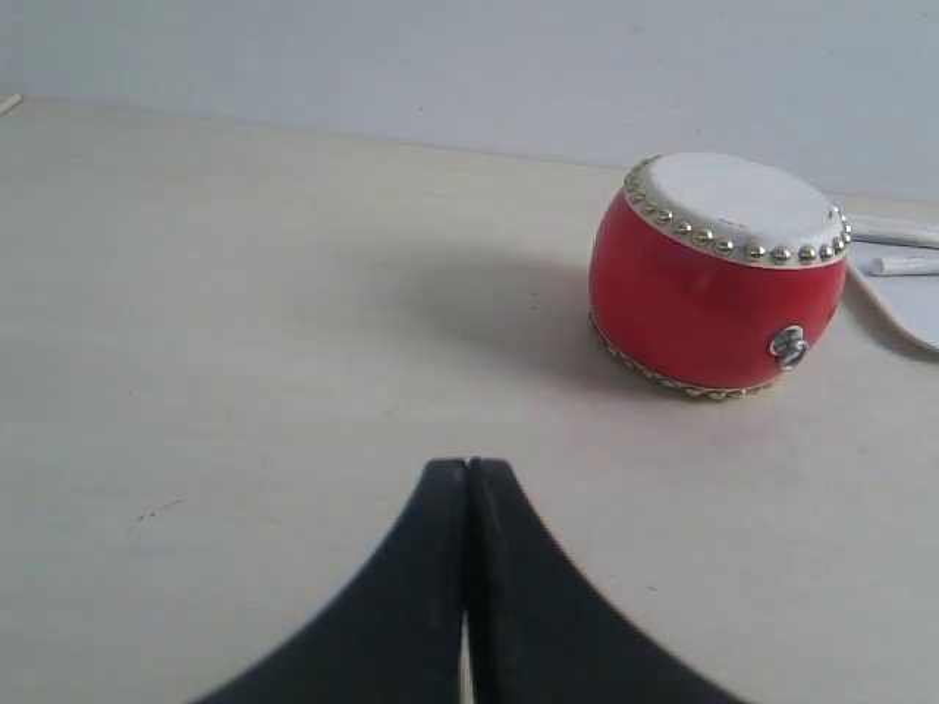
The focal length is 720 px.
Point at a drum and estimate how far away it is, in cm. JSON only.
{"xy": [719, 264], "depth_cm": 35.3}
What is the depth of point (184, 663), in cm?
26.1
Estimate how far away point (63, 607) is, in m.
0.273
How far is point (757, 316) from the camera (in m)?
0.364
